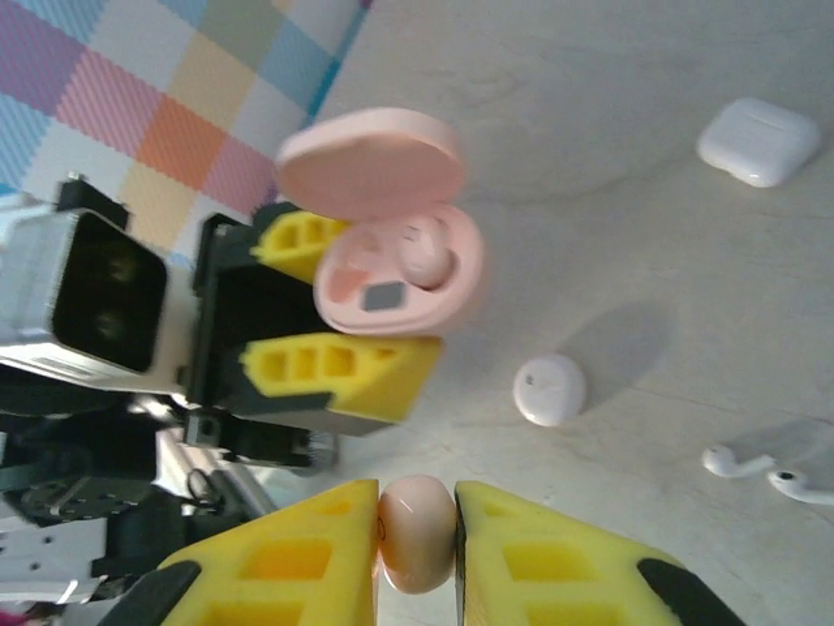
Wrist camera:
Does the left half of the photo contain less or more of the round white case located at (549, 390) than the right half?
less
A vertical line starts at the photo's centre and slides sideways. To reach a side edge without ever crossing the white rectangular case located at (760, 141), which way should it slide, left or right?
left
